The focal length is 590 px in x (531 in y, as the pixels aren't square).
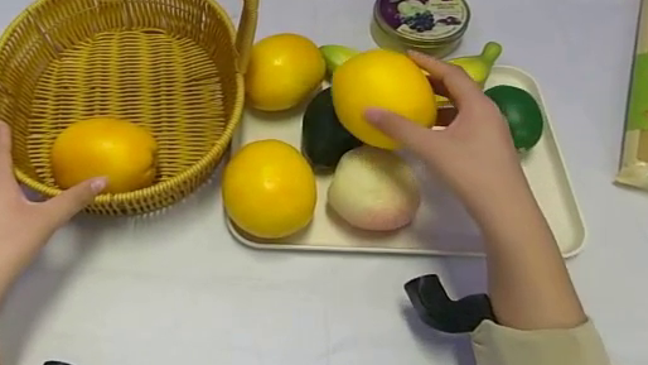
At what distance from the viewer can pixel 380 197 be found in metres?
0.48

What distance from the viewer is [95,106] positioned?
55.6 cm

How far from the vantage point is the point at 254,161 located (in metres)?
0.48

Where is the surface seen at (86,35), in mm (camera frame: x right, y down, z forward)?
(-252, -170, 588)

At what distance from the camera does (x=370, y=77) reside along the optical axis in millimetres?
454

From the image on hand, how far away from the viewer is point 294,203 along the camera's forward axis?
481 millimetres

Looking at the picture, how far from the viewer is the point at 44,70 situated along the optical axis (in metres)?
0.56

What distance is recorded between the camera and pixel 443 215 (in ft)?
1.77

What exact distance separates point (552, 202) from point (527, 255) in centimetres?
17.8

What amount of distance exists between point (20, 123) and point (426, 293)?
392 mm

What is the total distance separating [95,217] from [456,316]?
29.9cm

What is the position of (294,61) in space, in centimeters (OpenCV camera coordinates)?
(-2.7, -12.5, 55.1)

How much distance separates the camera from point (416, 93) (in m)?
0.46

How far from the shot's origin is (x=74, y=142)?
465 millimetres

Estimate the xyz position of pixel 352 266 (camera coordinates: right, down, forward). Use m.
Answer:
(0.022, 0.075, 0.529)
